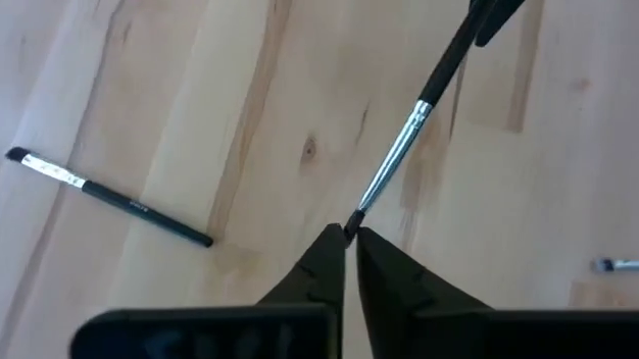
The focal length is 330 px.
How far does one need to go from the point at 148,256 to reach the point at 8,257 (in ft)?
0.27

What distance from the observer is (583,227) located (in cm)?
19.5

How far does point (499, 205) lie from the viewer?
0.645 ft

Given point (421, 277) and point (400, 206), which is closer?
point (421, 277)

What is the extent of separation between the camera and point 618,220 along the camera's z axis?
0.640ft

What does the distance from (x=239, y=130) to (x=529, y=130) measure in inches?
7.10

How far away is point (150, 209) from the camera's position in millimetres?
193

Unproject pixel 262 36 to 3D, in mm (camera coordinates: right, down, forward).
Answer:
(-36, -92, 213)

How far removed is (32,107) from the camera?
0.673 feet

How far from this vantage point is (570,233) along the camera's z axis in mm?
194

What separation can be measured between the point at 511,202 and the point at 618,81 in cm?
10.9

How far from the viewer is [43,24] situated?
21.4 centimetres

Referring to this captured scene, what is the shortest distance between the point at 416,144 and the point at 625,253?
0.14 m

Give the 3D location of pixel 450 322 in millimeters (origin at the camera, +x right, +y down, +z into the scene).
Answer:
(18, 20, 46)

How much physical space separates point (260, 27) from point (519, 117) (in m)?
0.17

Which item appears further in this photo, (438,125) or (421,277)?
(438,125)

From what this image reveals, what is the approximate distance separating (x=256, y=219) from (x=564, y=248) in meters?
0.18

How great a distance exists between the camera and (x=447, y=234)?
0.19 metres

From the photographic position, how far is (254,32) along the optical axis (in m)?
0.21

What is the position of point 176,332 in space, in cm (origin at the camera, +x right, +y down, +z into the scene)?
(-1.6, 1.7, 3.6)

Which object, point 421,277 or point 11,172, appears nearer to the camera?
point 421,277
